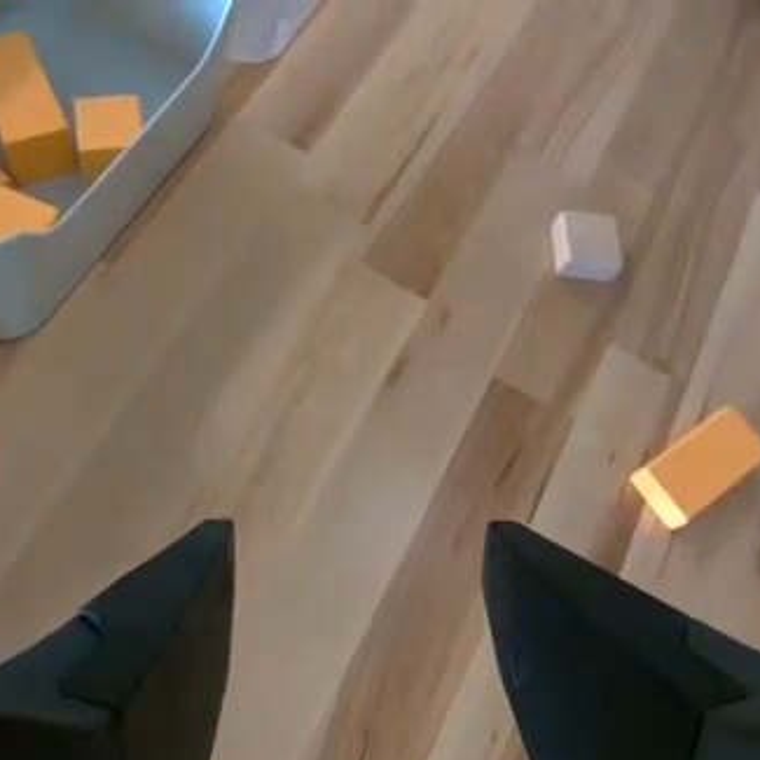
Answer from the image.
- For the small pale block @ (585, 232), what's the left/right correction for the gripper?
- right by 130 mm
- How far do the fingertips need to slide left or right to match up with the orange-yellow cube @ (12, 83)?
- left by 142 mm
- I need the approach-axis distance from the fingertips to the small pale block @ (585, 232).
- roughly 291 mm
- Along the gripper frame's vertical axis, how far is the small pale block @ (585, 232) from where the gripper points?
- up by 18 mm
- Looking down the gripper's axis, how far ahead of the tips is the orange-yellow cube @ (12, 83)?
- roughly 276 mm
